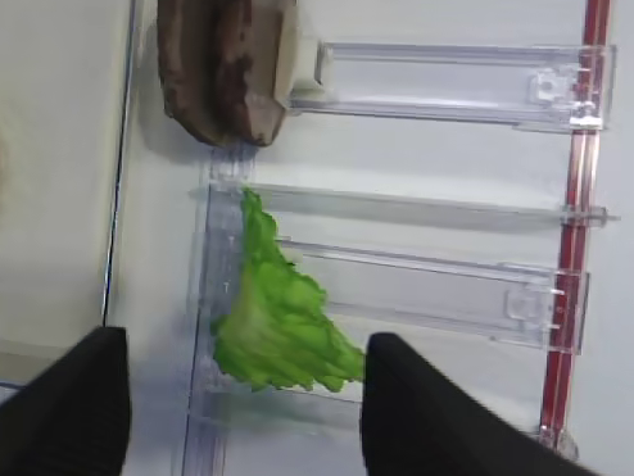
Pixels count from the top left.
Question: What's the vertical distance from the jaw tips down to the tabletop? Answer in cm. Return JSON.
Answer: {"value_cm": 20.2}

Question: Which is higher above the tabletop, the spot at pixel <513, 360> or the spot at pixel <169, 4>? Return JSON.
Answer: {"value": "spot at pixel <169, 4>"}

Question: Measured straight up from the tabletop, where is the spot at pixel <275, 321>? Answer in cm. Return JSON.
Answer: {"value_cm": 7.3}

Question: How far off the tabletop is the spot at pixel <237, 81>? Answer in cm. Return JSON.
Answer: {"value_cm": 8.6}

